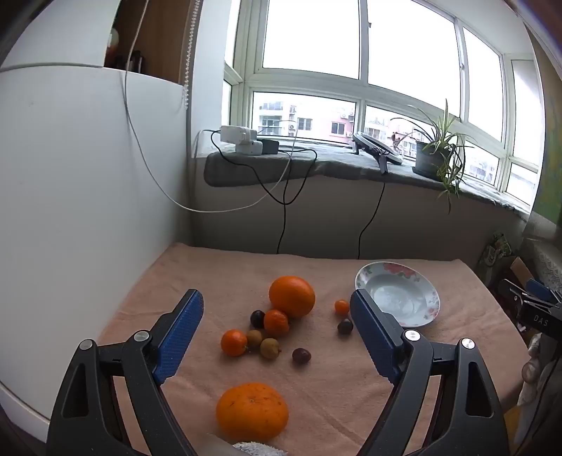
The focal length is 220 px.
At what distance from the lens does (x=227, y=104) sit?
100.4cm

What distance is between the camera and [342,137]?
1224 millimetres

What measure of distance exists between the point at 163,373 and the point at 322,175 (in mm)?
536

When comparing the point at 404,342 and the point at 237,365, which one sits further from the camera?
the point at 237,365

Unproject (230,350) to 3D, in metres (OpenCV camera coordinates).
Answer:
(-0.059, 0.153, 0.247)

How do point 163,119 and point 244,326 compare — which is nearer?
point 244,326

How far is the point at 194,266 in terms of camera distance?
1.377 ft

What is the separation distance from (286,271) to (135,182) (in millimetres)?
339

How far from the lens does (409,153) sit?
1.148m

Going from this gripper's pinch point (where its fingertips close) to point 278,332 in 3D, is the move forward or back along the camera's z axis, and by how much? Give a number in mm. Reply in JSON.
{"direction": "forward", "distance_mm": 150}

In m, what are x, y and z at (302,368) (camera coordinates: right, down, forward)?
(0.034, 0.178, 0.243)

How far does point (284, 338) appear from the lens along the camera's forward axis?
290 millimetres

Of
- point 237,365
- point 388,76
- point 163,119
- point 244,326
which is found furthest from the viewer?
point 388,76

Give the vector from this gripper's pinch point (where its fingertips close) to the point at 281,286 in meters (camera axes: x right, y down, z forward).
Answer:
(0.007, 0.044, 0.186)

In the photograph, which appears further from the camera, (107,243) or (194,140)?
(194,140)

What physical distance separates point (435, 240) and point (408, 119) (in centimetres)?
97.5

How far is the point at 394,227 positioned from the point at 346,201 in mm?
187

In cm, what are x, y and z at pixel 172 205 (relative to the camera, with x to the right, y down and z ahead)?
(-25.4, -6.8, 47.9)

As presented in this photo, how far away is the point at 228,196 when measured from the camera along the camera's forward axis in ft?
1.882

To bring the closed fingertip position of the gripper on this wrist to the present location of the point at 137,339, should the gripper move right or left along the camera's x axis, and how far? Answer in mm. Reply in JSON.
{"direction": "left", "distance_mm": 57}

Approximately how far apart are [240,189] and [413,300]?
489 millimetres

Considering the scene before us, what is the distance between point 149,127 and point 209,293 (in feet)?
1.100

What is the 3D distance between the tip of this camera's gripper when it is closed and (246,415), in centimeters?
13.4

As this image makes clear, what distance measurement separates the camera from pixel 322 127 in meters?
1.203

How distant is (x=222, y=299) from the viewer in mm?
351

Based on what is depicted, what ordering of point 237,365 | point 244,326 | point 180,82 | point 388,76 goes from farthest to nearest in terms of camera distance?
point 388,76 → point 180,82 → point 244,326 → point 237,365

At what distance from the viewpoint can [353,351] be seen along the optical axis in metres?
0.265
